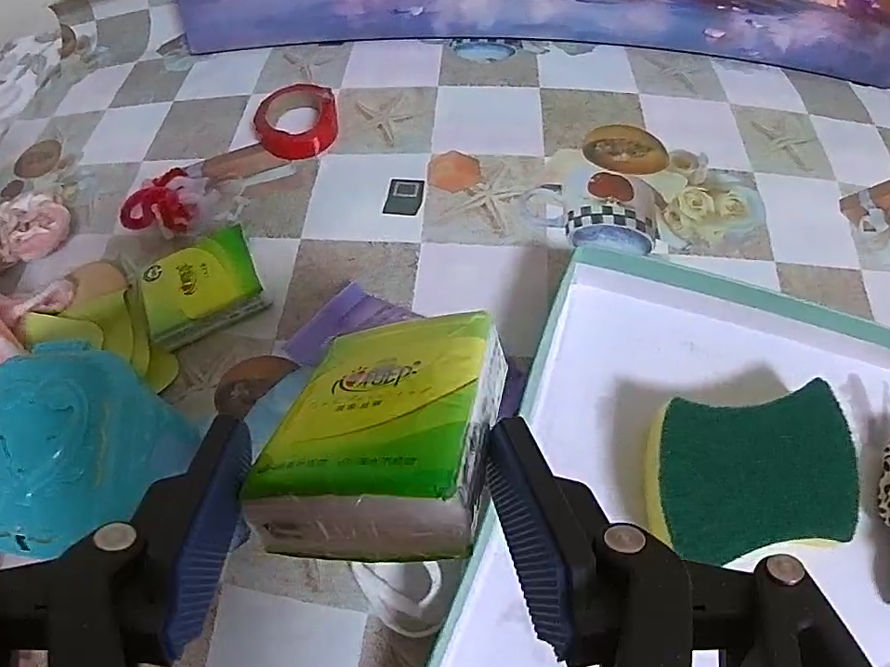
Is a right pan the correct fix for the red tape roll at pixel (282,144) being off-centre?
No.
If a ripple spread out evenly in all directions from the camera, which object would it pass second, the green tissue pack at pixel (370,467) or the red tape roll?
The red tape roll.
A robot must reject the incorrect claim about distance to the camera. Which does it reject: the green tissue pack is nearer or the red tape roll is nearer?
The red tape roll is nearer.
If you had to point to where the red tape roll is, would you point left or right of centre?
Left.
